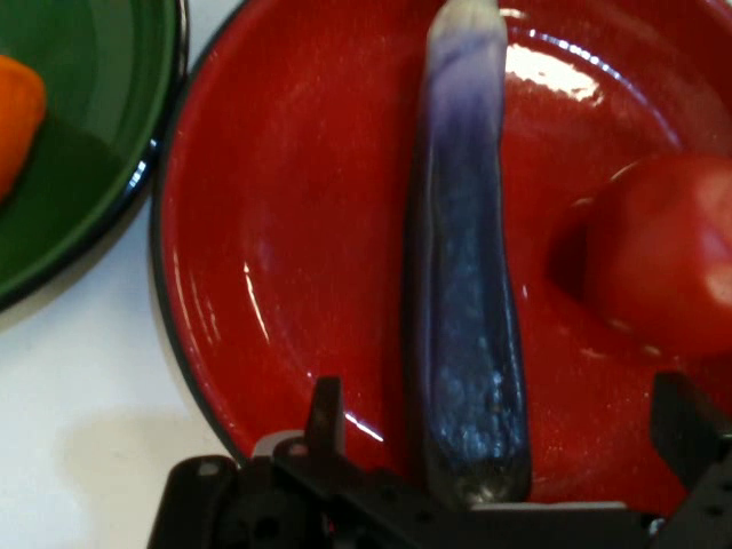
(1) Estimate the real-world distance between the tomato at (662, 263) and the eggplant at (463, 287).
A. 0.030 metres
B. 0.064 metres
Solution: B. 0.064 metres
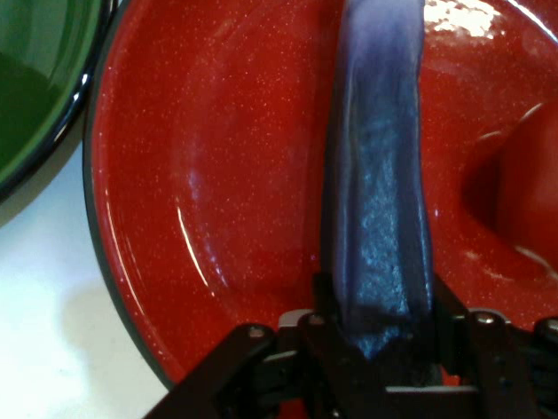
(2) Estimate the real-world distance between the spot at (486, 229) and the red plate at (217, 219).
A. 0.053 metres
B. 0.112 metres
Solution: B. 0.112 metres
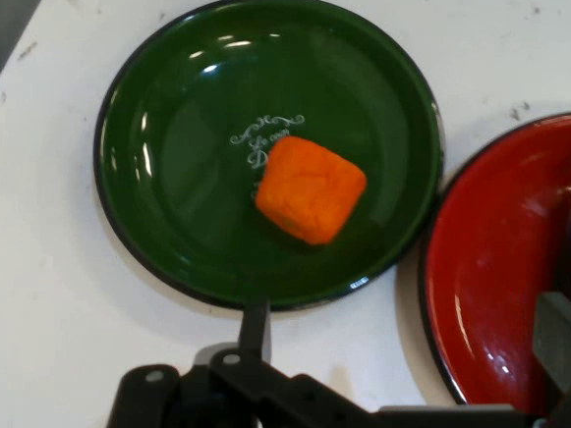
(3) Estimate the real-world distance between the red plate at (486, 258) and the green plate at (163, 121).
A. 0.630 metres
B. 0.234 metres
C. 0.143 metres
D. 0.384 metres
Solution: B. 0.234 metres
